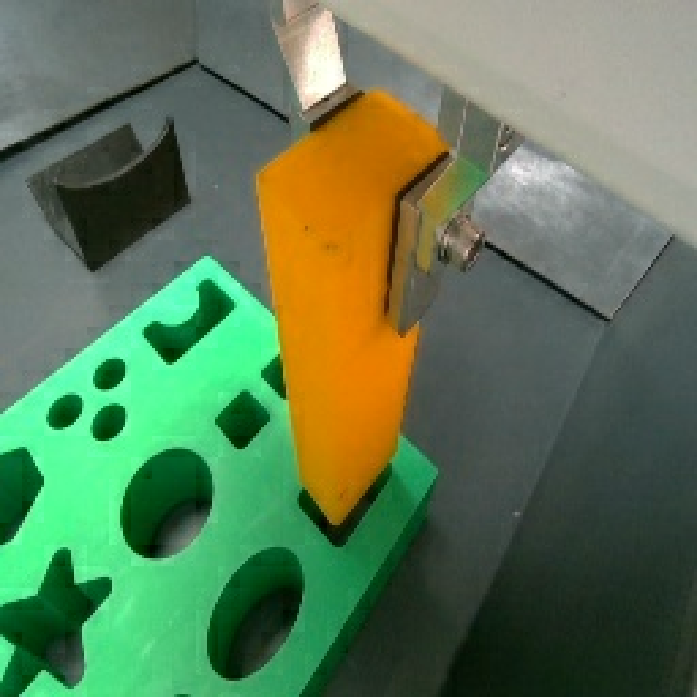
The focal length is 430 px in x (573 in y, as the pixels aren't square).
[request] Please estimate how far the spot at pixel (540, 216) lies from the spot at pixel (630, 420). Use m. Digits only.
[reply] 0.219
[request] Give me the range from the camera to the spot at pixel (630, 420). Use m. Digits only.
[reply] 0.240
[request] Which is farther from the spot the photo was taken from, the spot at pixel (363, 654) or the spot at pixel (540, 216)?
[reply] spot at pixel (540, 216)
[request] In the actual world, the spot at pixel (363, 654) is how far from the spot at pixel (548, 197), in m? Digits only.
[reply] 0.350
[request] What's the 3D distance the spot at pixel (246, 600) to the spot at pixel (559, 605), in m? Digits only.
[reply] 0.168
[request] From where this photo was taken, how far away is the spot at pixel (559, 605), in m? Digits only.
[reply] 0.195
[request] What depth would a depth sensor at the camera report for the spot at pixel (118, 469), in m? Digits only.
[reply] 0.255
